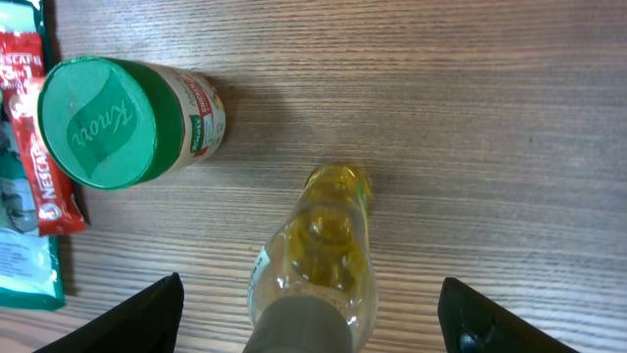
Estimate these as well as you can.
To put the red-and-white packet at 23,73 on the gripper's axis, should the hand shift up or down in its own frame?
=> up
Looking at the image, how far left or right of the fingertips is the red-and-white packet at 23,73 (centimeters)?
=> left: 21
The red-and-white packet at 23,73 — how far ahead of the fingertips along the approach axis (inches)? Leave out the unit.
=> 6
